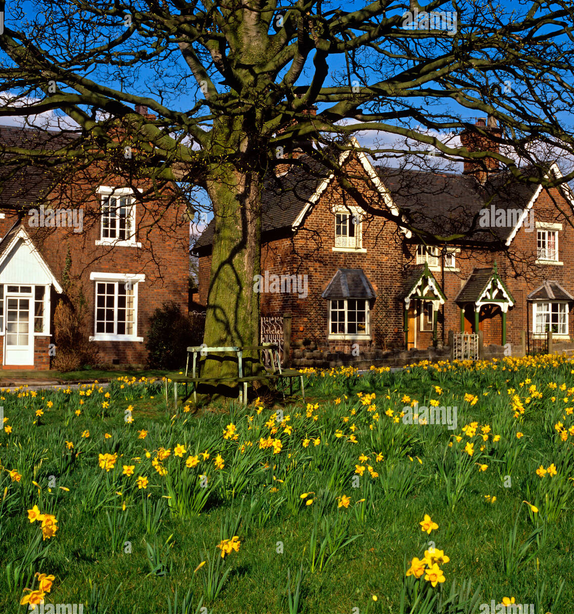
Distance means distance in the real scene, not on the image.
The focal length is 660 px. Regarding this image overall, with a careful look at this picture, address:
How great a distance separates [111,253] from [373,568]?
22.1 metres

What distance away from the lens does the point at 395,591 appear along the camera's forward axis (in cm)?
352

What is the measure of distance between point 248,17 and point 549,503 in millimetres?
8944

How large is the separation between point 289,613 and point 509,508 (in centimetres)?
231

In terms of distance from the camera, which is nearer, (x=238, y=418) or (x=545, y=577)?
(x=545, y=577)

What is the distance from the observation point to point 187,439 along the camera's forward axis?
645cm

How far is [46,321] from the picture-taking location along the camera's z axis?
23352 mm

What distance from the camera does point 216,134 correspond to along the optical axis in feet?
34.1

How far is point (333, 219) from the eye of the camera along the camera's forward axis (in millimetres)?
27403

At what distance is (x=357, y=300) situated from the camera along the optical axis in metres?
27.4

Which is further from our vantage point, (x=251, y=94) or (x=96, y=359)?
(x=96, y=359)

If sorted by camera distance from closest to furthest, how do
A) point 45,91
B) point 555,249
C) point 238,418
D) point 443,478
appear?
1. point 443,478
2. point 238,418
3. point 45,91
4. point 555,249

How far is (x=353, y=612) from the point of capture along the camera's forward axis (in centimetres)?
330

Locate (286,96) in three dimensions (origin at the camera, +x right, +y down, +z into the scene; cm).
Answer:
(0, -330, 1037)

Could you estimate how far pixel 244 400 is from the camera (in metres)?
9.70

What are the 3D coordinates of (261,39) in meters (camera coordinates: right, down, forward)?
(-0.42, -4.35, 10.72)

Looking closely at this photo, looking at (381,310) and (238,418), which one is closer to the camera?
(238,418)

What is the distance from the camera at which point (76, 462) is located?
6.15 m

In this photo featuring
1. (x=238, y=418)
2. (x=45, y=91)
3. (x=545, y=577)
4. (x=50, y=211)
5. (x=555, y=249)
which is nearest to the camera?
(x=545, y=577)

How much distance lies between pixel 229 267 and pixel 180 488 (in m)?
5.84

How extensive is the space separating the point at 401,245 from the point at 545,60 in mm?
18913

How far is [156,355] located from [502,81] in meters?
17.9

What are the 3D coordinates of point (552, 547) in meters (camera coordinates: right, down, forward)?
(1.69, 1.53, 4.22)
